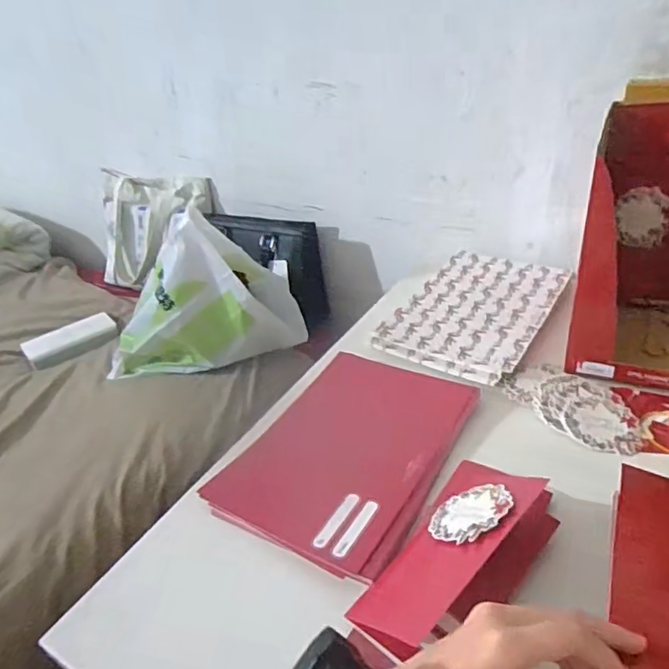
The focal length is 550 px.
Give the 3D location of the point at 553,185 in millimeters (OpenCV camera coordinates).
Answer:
(306, -207, 784)

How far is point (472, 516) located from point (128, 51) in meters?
1.217

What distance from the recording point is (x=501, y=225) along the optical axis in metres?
0.855

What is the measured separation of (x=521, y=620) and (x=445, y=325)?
45.1cm

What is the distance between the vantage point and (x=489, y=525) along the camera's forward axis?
0.410 m

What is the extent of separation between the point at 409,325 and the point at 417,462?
0.228 meters

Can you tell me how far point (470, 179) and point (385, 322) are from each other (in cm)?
29.2

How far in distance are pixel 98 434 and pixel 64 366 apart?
259 millimetres

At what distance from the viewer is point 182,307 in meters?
0.844

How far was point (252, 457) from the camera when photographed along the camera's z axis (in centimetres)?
55.5

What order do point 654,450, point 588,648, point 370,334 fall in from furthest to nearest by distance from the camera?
point 370,334 > point 654,450 > point 588,648

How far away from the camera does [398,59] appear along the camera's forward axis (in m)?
0.842

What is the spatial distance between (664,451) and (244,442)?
413mm

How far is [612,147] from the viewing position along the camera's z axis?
66.6 cm

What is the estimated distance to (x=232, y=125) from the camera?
1.062m

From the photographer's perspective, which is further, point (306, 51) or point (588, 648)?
point (306, 51)

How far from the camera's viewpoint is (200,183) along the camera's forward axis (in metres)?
1.131

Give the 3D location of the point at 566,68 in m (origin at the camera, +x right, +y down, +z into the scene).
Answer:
(0.296, -0.339, 0.723)

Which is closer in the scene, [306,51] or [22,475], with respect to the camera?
[22,475]

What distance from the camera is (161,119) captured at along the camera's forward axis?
1.173 metres

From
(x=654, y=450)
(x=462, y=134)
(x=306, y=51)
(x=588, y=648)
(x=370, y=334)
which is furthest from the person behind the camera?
(x=306, y=51)

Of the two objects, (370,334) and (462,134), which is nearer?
(370,334)

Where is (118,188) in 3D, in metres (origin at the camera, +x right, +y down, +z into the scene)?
(-0.474, -0.318, 1.206)
